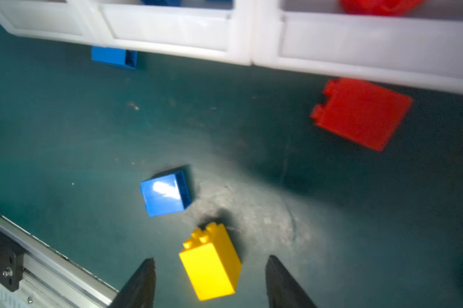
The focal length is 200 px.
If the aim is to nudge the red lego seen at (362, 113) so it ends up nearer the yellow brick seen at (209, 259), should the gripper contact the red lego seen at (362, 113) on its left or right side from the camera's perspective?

Right

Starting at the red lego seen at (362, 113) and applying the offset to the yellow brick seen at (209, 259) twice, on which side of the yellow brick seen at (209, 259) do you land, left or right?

Left

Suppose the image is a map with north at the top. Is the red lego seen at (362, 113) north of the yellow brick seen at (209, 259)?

Yes

